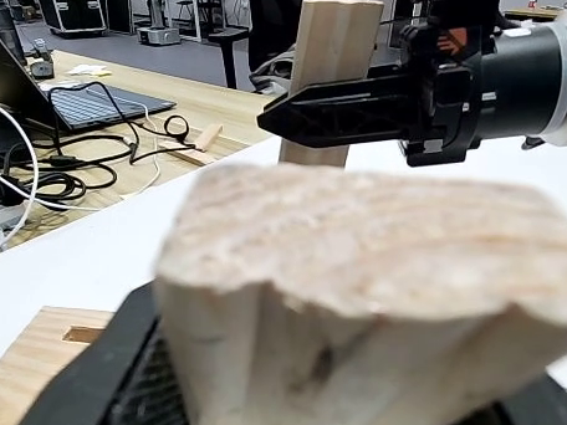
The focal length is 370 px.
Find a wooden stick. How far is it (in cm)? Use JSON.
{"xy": [401, 338], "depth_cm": 4.8}
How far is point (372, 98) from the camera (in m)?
0.172
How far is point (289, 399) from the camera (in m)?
0.061
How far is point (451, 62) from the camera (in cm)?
16.1
